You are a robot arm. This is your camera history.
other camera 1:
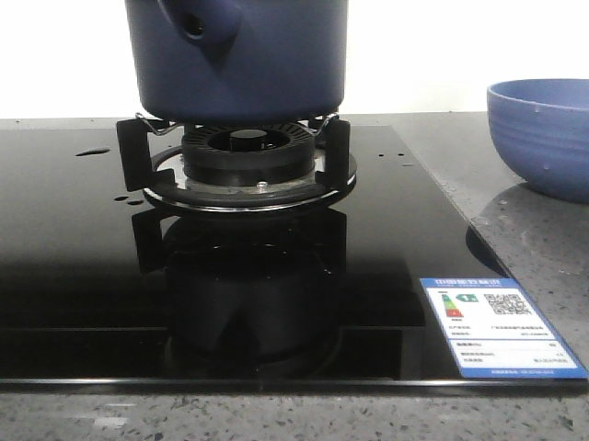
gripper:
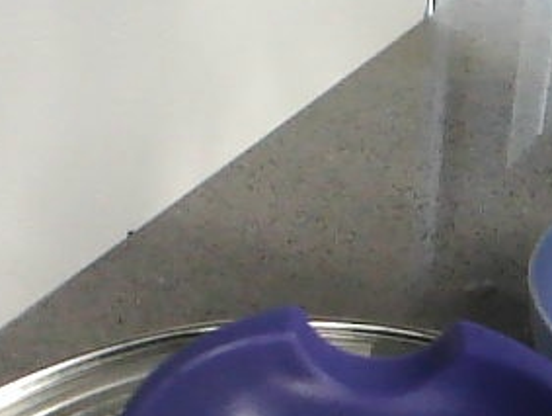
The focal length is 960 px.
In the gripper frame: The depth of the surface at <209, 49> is 0.535 m.
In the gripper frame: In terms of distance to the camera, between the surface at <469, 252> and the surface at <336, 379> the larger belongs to the surface at <469, 252>.
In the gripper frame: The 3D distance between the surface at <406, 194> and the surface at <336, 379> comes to 0.423 m.
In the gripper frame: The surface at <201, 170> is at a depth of 0.562 m.
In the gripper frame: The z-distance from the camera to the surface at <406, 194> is 0.541 m.
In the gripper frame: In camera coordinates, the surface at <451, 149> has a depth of 0.581 m.
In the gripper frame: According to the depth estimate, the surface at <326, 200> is 0.537 m from the camera.
